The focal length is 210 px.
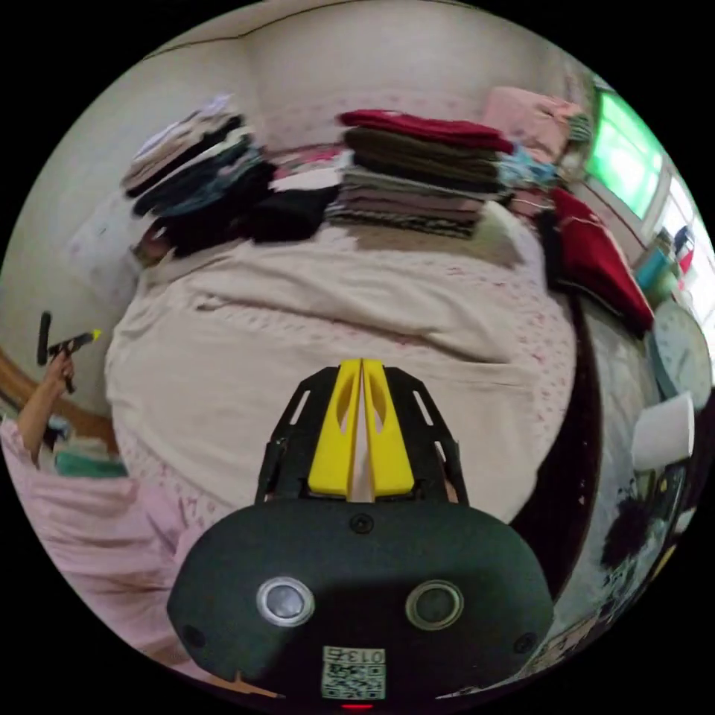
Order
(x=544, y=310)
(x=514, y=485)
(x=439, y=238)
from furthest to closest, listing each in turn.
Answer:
1. (x=439, y=238)
2. (x=544, y=310)
3. (x=514, y=485)

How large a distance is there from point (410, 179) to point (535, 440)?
70.1 cm

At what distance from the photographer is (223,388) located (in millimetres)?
397

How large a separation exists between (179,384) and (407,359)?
54.4 centimetres

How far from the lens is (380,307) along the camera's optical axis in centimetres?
45.5

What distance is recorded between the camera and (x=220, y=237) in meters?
0.644

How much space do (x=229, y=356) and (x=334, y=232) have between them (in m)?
0.490

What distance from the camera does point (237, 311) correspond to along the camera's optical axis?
496 millimetres

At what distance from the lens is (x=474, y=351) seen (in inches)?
15.45

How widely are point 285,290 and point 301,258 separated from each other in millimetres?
128

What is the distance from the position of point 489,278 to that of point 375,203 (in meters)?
0.401

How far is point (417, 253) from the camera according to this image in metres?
0.524

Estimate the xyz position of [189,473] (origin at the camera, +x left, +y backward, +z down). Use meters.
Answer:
(0.370, -0.330, 0.234)

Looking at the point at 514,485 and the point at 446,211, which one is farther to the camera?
the point at 446,211

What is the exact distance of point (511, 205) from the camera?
2.631 ft

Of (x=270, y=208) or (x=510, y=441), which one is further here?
(x=270, y=208)

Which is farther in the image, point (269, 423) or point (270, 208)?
point (270, 208)

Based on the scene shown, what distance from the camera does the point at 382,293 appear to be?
0.471 m

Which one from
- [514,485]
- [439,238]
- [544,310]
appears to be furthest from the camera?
[439,238]

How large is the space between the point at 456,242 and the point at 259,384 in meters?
0.665

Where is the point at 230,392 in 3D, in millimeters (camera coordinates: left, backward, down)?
(273, -393, 55)

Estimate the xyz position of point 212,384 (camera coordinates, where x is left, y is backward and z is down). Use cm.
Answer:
(33.1, -40.3, 4.2)

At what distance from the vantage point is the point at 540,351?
37.8 cm
